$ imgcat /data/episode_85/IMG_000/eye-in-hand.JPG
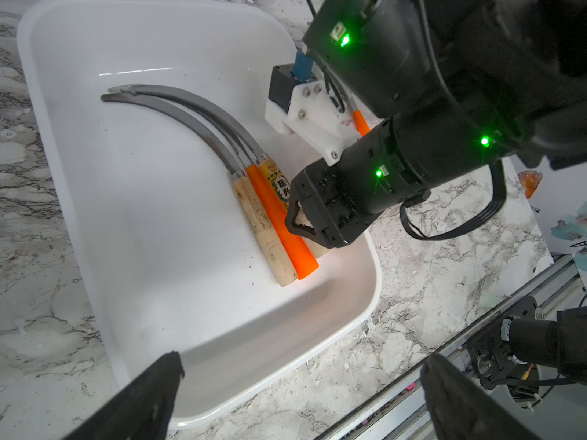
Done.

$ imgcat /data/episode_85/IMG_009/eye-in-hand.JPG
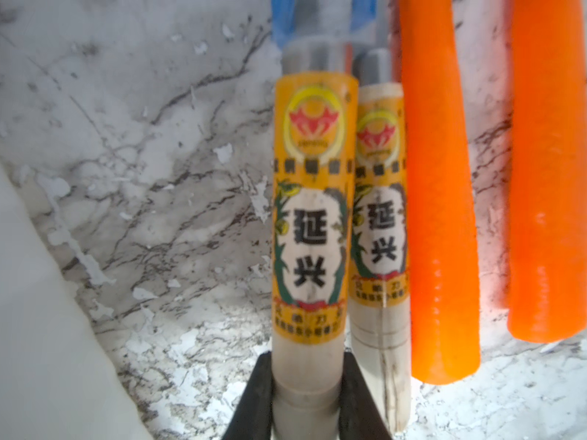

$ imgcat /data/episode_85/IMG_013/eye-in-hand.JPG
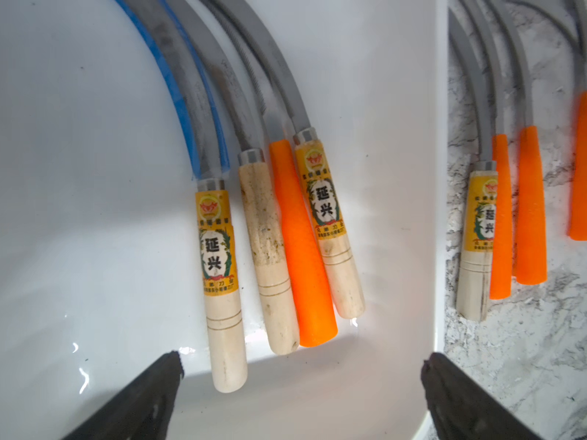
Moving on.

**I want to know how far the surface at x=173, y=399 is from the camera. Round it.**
The surface at x=173, y=399 has a depth from the camera of 9 cm.

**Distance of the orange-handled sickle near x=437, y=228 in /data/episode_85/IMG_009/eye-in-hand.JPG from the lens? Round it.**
The orange-handled sickle near x=437, y=228 in /data/episode_85/IMG_009/eye-in-hand.JPG lies at roughly 9 cm from the camera.

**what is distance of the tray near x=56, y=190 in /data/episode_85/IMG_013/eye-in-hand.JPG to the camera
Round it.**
Looking through the camera, the tray near x=56, y=190 in /data/episode_85/IMG_013/eye-in-hand.JPG is about 15 cm away.

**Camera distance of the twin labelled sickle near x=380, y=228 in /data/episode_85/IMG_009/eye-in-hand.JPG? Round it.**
Relative to the camera, the twin labelled sickle near x=380, y=228 in /data/episode_85/IMG_009/eye-in-hand.JPG sits at a depth of 8 cm.

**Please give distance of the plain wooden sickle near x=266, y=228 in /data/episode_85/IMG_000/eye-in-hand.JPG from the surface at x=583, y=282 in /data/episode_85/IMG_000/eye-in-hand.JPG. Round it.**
The direct distance between the plain wooden sickle near x=266, y=228 in /data/episode_85/IMG_000/eye-in-hand.JPG and the surface at x=583, y=282 in /data/episode_85/IMG_000/eye-in-hand.JPG works out to 72 cm.

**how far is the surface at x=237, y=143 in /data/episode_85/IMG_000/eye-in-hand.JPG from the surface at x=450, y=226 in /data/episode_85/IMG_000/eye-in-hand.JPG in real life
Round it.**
The distance of the surface at x=450, y=226 in /data/episode_85/IMG_000/eye-in-hand.JPG from the surface at x=237, y=143 in /data/episode_85/IMG_000/eye-in-hand.JPG is about 38 cm.

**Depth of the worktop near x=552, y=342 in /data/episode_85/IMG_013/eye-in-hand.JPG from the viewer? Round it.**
Relative to the camera, the worktop near x=552, y=342 in /data/episode_85/IMG_013/eye-in-hand.JPG sits at a depth of 28 cm.

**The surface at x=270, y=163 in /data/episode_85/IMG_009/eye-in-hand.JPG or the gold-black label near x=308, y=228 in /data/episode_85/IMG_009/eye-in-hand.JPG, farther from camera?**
As for the surface at x=270, y=163 in /data/episode_85/IMG_009/eye-in-hand.JPG and the gold-black label near x=308, y=228 in /data/episode_85/IMG_009/eye-in-hand.JPG, the farther away is the surface at x=270, y=163 in /data/episode_85/IMG_009/eye-in-hand.JPG.

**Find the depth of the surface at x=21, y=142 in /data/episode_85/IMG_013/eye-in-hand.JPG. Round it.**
The range from the camera to the surface at x=21, y=142 in /data/episode_85/IMG_013/eye-in-hand.JPG is 14 cm.

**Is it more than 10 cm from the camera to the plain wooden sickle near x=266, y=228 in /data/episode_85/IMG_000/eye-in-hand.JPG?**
Yes

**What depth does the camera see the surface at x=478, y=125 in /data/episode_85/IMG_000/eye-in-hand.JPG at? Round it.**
In camera coordinates, the surface at x=478, y=125 in /data/episode_85/IMG_000/eye-in-hand.JPG has a depth of 11 cm.

